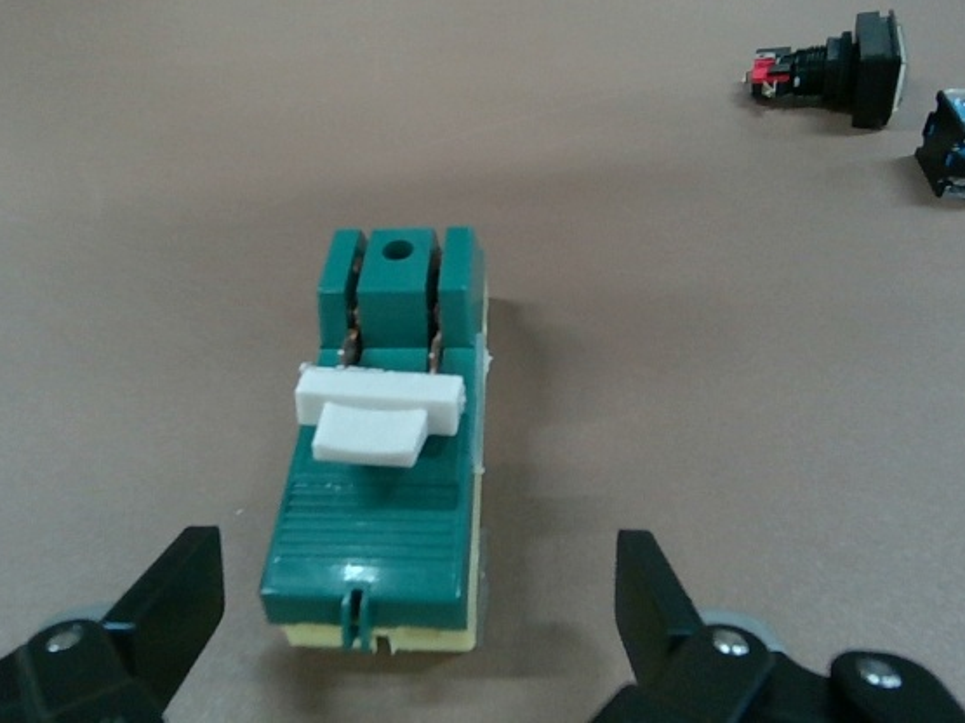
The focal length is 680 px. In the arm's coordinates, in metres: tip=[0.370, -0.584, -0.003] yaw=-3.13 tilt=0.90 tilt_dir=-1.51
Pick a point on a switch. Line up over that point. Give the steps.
Switch: pixel (379, 534)
Spot straight below the gripper: (418, 568)
Error right in the image ≈ -0.005 m
Error up in the image ≈ -0.004 m
Image right, in the arm's axes = (cos(yaw), sin(yaw)) = (cos(-3.13), sin(-3.13)) = (-1.000, -0.012)
Image up, in the arm's axes = (-sin(yaw), cos(yaw)) = (0.012, -1.000)
Move = error right * image right + error up * image up = -0.005 * (-1.000, -0.012) + (-0.004) * (0.012, -1.000) = (0.005, 0.004) m
New position = tip + move = (0.370, -0.584) + (0.005, 0.004) = (0.375, -0.580) m
Length of the move = sqrt(0.005^2 + 0.004^2) = 0.006 m
Lined up before the move (within 0.02 m)? 0.006 < 0.02, so yes
